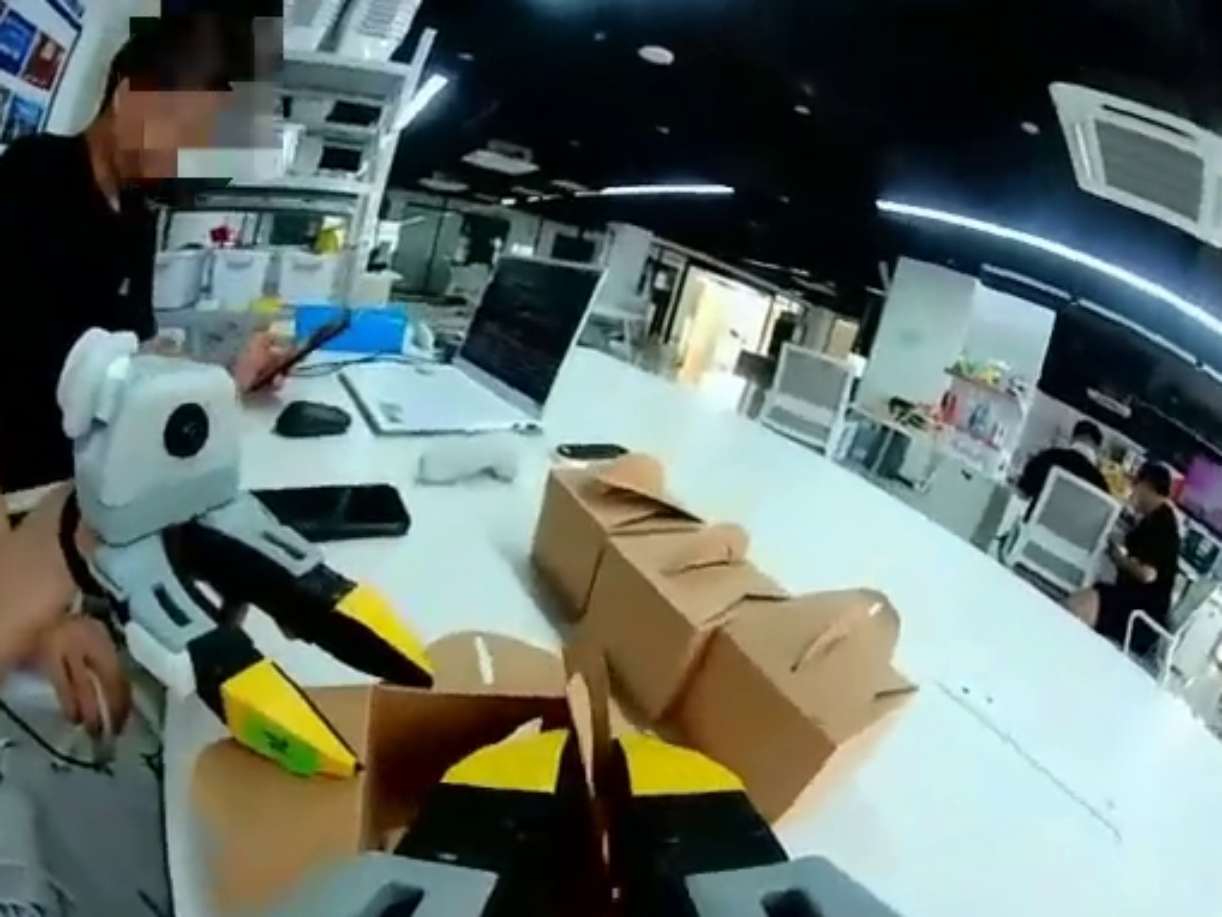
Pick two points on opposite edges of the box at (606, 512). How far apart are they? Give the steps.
True size ≈ 12.8 cm
Edge pixels: (536, 566), (661, 472)
Size in pixels = √((661 − 536)² + (566 − 472)²) = 156 px
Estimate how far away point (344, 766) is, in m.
0.12
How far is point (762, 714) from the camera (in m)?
0.23
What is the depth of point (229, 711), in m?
0.12
